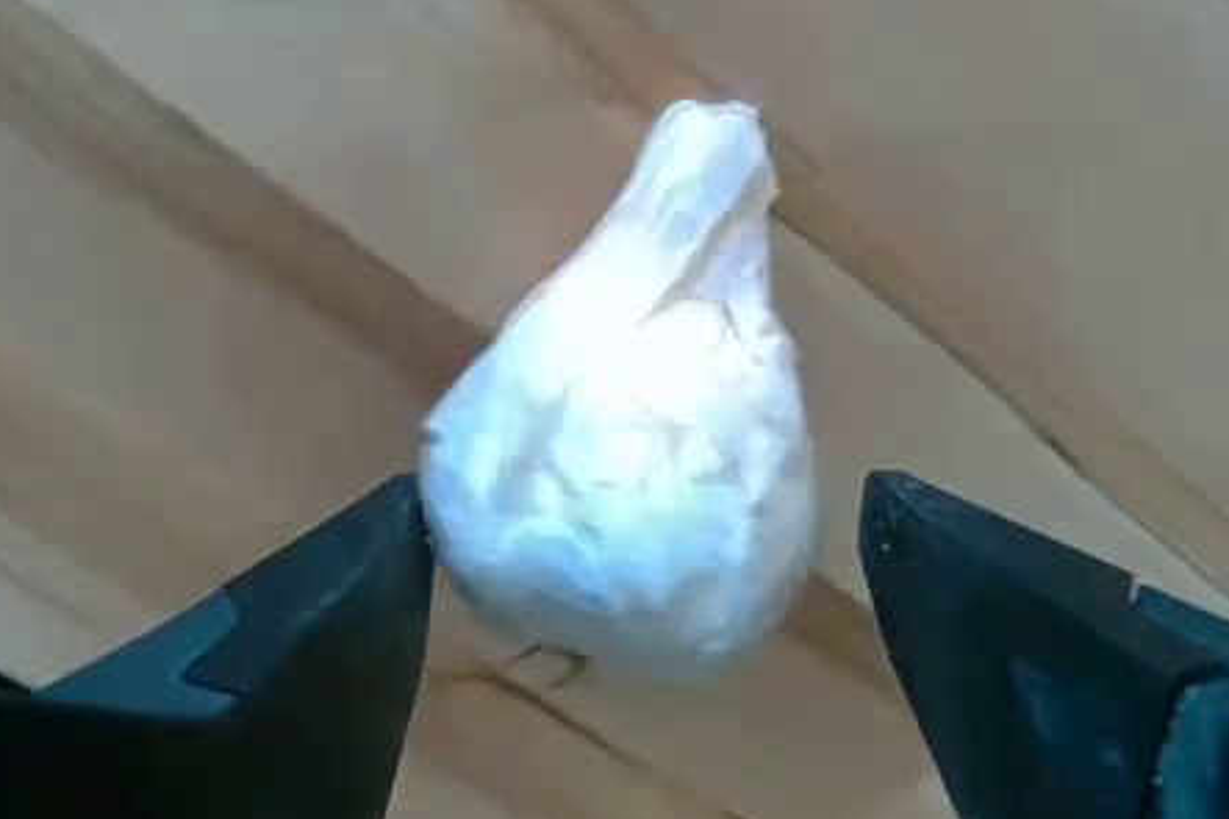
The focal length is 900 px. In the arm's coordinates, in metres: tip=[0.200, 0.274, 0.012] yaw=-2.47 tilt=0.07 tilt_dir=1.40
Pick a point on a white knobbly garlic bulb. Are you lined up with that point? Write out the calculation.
White knobbly garlic bulb: at (614, 453)
Going straight down, the gripper lands at: (669, 511)
Error right in the image ~ -0.007 m
Error up in the image ~ 0.016 m
Image right, in the arm's axes = (cos(yaw), sin(yaw)) = (cos(-2.47), sin(-2.47)) = (-0.783, -0.622)
Image up, in the arm's axes = (-sin(yaw), cos(yaw)) = (0.622, -0.783)
Move = error right * image right + error up * image up = -0.007 * (-0.783, -0.622) + 0.016 * (0.622, -0.783) = (0.015, -0.008) m
Target = tip + move = (0.200, 0.274) + (0.015, -0.008) = (0.215, 0.266) m
Length of the move = sqrt(0.015**2 + (-0.008)**2) = 0.017 m
Lined up (within 0.02 m)? 0.017 < 0.02, so yes
